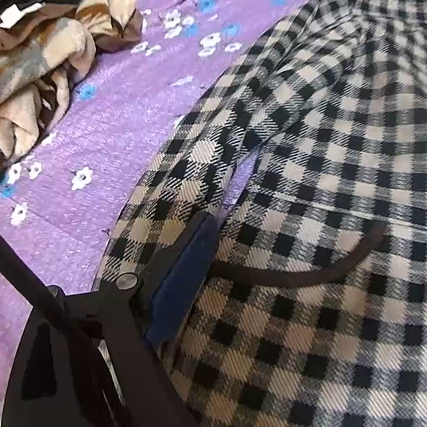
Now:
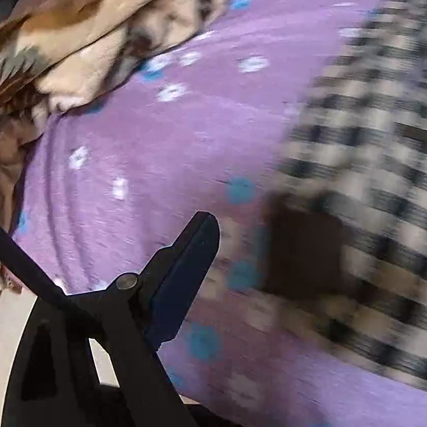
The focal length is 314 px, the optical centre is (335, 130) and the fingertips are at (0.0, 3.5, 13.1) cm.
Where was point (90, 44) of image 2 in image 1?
out of view
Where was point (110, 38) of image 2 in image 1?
out of view
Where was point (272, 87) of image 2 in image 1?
[93, 210]
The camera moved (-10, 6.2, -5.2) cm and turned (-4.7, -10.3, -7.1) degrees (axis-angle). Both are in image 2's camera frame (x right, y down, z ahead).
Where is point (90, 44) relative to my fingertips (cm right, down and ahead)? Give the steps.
In image 1: out of view, so can't triangulate
Depth by eye: about 21.5 cm
Right of the camera: about -22.5 cm
Down from the camera: about -7.8 cm
From the fingertips = (right, down, depth) - fingertips = (-22.5, -7.8, 21.5) - (0.0, 3.5, 13.1) = (-22.5, -11.3, 8.4) cm
Is that point where the fingertips would close? no
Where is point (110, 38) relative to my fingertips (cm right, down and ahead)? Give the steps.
In image 1: out of view, so can't triangulate
Depth by eye: about 22.9 cm
Right of the camera: about -20.9 cm
Down from the camera: about -8.6 cm
From the fingertips = (right, down, depth) - fingertips = (-20.9, -8.6, 22.9) - (0.0, 3.5, 13.1) = (-20.9, -12.1, 9.8) cm
Is that point where the fingertips would close? no
